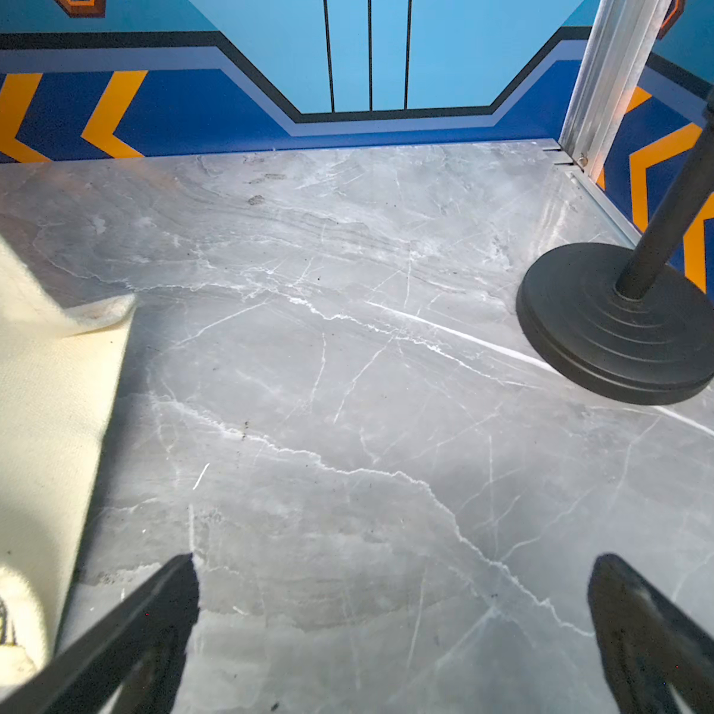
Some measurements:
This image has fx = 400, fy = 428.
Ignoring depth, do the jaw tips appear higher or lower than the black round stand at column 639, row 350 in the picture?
Lower.

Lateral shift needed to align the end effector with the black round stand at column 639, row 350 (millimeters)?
Right 126 mm.

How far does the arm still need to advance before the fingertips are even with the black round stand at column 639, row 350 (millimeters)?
Around 126 mm.

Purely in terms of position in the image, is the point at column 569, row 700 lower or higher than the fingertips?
Lower.

